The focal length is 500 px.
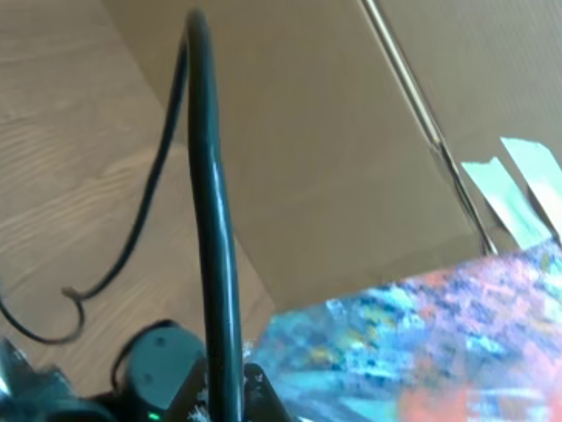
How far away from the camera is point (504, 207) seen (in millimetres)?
870

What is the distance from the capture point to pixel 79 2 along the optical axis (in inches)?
35.04

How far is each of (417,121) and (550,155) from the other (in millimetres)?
206

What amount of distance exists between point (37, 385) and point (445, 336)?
85.2cm

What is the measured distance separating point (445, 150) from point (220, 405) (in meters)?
0.85

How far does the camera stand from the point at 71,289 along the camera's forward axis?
0.66m

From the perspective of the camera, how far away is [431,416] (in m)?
1.09

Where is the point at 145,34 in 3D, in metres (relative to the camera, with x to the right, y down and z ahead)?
(-0.264, -0.343, 0.953)

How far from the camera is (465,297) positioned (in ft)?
3.15

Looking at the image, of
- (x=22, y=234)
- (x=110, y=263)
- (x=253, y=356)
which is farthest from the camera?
(x=253, y=356)

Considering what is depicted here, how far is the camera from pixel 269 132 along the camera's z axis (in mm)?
952

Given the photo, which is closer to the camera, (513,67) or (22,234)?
(22,234)

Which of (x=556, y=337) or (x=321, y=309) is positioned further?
(x=321, y=309)

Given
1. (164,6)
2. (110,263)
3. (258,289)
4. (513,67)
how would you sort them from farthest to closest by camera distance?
(258,289), (164,6), (513,67), (110,263)

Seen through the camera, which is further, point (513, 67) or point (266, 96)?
point (266, 96)

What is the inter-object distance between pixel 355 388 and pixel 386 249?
35.7cm

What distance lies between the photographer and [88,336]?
0.66 metres

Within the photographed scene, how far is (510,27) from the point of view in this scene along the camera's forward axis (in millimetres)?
770

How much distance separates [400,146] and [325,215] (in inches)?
7.76

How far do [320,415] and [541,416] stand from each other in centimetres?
45.1

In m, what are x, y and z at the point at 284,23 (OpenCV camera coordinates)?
(0.005, -0.323, 0.868)

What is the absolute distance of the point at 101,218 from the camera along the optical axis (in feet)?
2.47

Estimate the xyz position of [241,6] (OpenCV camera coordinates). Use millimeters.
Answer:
(-71, -361, 880)
